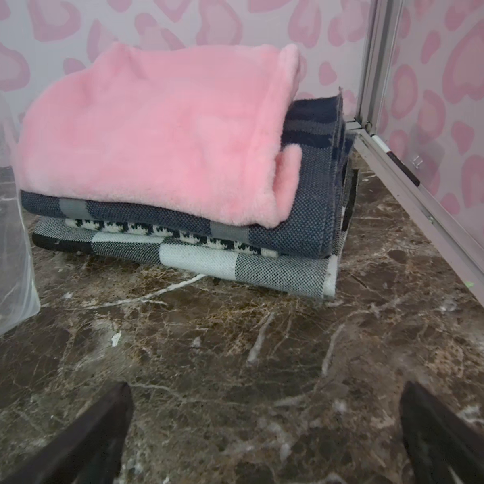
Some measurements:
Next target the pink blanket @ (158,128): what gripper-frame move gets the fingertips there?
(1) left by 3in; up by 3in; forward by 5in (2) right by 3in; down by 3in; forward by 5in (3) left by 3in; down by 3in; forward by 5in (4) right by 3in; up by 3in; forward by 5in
(1)

